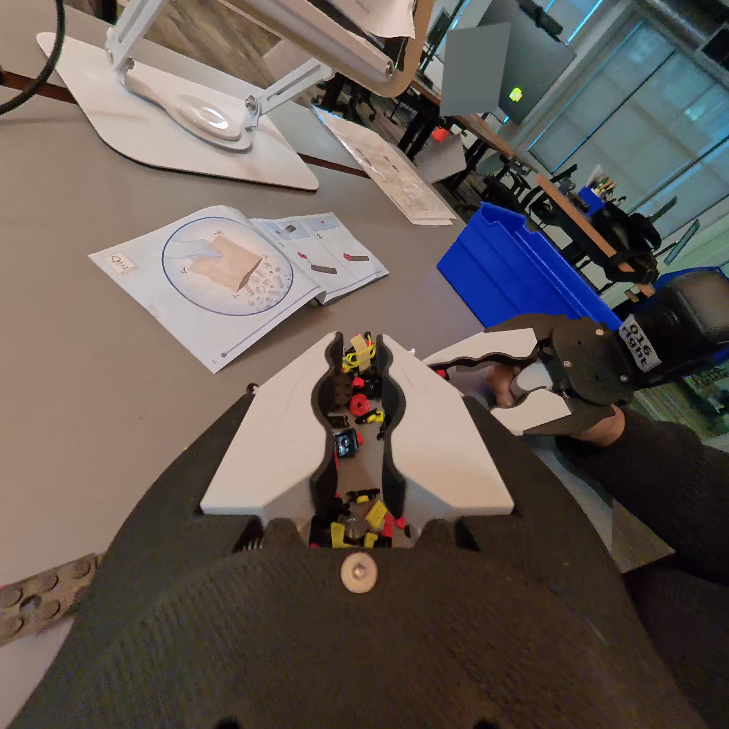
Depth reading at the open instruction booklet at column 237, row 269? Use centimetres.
21.6 cm.

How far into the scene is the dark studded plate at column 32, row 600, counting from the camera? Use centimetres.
9.9 cm.

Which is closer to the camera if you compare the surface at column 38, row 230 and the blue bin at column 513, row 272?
The surface at column 38, row 230.

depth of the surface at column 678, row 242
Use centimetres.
223.6 cm.

